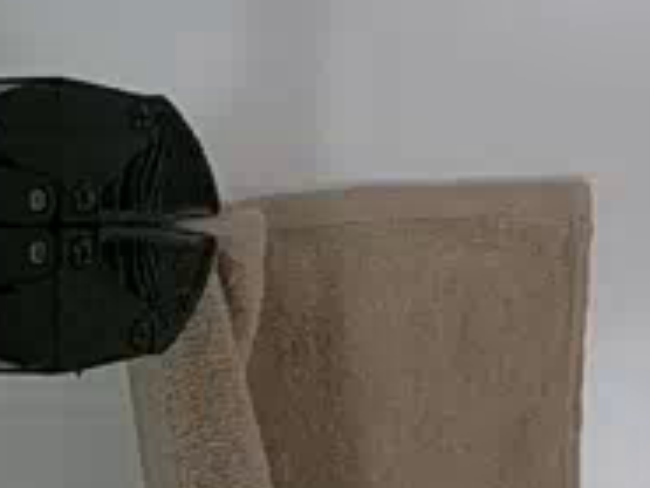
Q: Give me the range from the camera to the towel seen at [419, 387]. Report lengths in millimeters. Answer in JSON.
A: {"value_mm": 349}
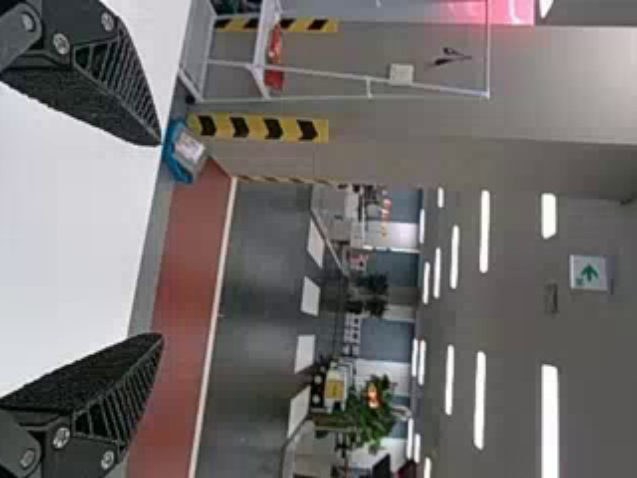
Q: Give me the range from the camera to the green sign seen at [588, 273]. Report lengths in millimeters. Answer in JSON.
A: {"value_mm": 2842}
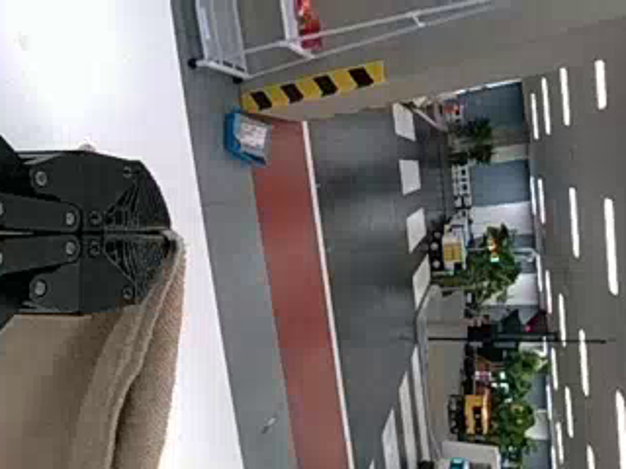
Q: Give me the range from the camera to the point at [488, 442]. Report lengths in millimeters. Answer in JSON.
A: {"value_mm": 9135}
